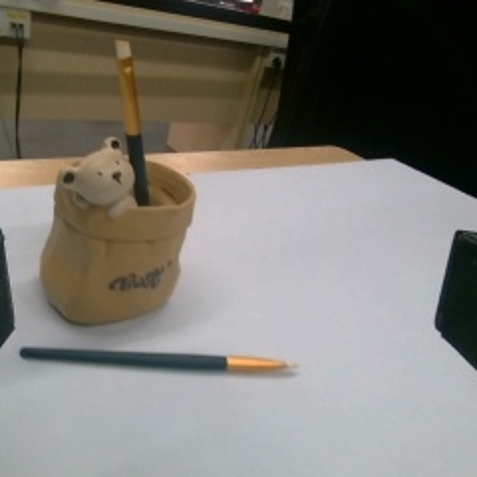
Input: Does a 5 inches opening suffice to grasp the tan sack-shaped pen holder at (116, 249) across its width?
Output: yes
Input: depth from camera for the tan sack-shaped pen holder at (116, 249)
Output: I'd estimate 8.8 inches.
